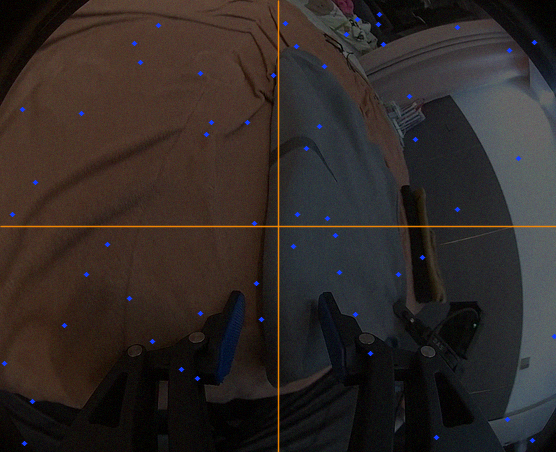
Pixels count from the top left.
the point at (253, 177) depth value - 13.5 centimetres
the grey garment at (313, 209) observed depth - 14.0 centimetres
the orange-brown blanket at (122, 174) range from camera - 7.5 centimetres
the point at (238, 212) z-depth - 12.1 centimetres
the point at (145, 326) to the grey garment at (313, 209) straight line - 11.9 centimetres
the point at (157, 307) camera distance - 7.8 centimetres
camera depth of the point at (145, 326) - 7.3 centimetres
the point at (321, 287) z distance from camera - 13.1 centimetres
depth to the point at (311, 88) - 18.7 centimetres
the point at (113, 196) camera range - 7.1 centimetres
